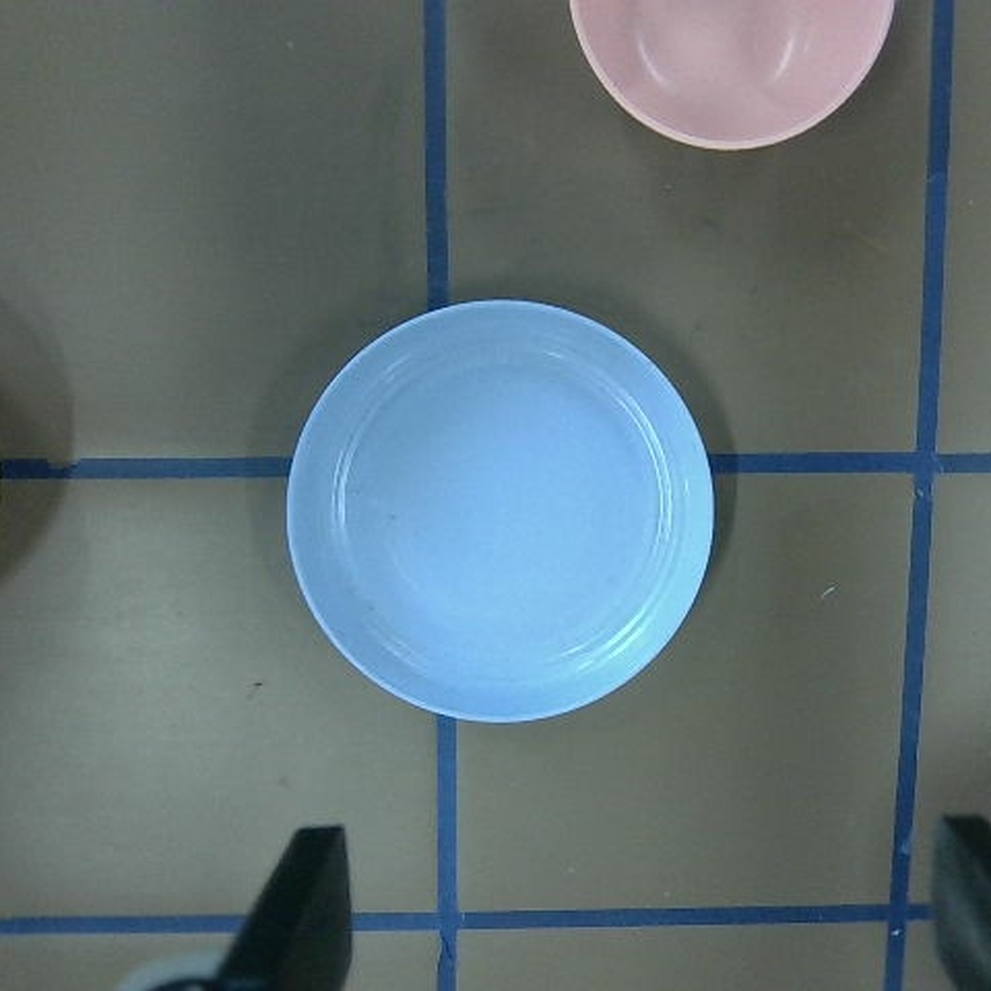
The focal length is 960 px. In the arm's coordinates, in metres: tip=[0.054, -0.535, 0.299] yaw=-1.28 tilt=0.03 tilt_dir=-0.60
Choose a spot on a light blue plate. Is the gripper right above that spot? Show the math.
Light blue plate: at (502, 515)
Where the gripper would land: (575, 554)
Gap right in the picture ≈ -0.035 m
Gap up in the picture ≈ 0.021 m
Picture right, in the arm's axes = (cos(yaw), sin(yaw)) = (cos(-1.28), sin(-1.28)) = (0.287, -0.958)
Picture up, in the arm's axes = (-sin(yaw), cos(yaw)) = (0.958, 0.287)
Move = gap right × picture right + gap up × picture up = -0.035 × (0.287, -0.958) + 0.021 × (0.958, 0.287) = (0.010, 0.040) m
New position = tip + move = (0.054, -0.535) + (0.010, 0.040) = (0.064, -0.495) m
Length of the move = √(0.010² + 0.040²) = 0.041 m
Lined up (within 0.02 m)? 0.041 ≥ 0.02, so no
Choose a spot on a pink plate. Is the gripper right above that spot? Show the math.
Pink plate: at (717, 73)
Where the gripper would land: (575, 554)
Gap right in the picture ≈ 0.071 m
Gap up in the picture ≈ 0.223 m
Picture right, in the arm's axes = (cos(yaw), sin(yaw)) = (cos(-1.28), sin(-1.28)) = (0.287, -0.958)
Picture up, in the arm's axes = (-sin(yaw), cos(yaw)) = (0.958, 0.287)
Move = gap right × picture right + gap up × picture up = 0.071 × (0.287, -0.958) + 0.223 × (0.958, 0.287) = (0.234, -0.004) m
New position = tip + move = (0.054, -0.535) + (0.234, -0.004) = (0.288, -0.539) m
Length of the move = √(0.234² + (-0.004)²) = 0.234 m
Lined up (within 0.02 m)? 0.234 ≥ 0.02, so no
